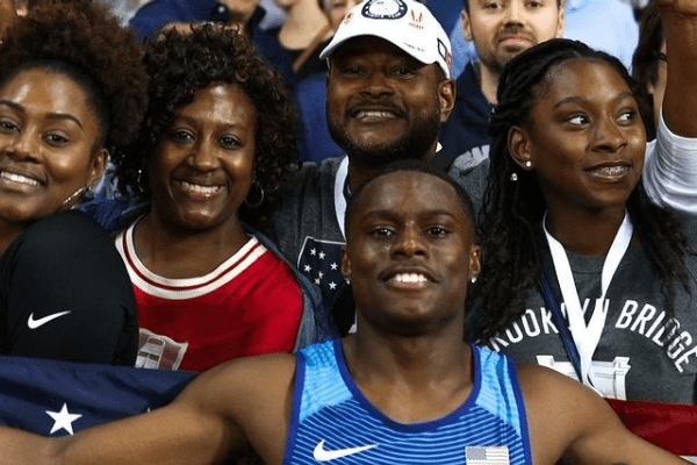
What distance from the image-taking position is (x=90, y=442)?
4976 millimetres

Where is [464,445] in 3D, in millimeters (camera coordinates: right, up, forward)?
(251, -463, 4941)

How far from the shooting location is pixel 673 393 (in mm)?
5642

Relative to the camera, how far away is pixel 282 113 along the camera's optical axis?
682cm

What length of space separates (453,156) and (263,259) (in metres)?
1.11

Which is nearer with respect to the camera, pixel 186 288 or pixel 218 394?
pixel 218 394

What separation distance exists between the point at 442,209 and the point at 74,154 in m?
1.01

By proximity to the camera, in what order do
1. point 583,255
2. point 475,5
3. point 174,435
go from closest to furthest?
point 174,435 → point 583,255 → point 475,5

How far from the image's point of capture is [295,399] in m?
5.04

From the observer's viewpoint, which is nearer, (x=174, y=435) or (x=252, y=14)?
(x=174, y=435)

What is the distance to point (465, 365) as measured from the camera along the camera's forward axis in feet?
17.2

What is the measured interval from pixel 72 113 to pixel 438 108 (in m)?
1.49

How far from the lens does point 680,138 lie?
5.74m

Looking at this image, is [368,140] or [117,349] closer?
[117,349]

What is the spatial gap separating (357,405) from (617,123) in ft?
4.24

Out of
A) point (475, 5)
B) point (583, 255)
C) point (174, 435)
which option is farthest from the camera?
point (475, 5)

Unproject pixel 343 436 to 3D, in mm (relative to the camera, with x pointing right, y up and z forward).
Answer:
(-11, -445, 4970)

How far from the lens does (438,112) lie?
22.5 feet

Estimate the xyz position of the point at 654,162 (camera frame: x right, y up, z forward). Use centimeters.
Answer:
(82, 19, 607)

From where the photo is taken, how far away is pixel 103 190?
7822 mm

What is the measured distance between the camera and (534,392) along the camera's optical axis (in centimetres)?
510

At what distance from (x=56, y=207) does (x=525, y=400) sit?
1.39 meters

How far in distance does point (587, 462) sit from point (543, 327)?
835 mm
